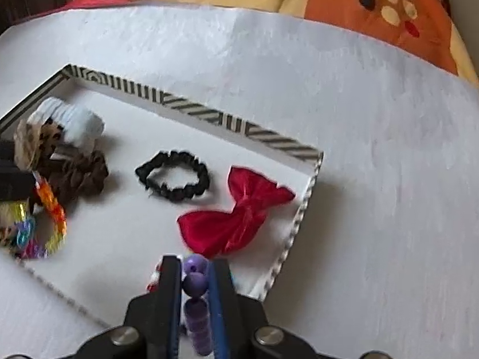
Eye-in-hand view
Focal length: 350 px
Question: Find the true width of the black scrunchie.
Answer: 5.4 cm

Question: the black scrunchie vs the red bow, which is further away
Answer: The black scrunchie

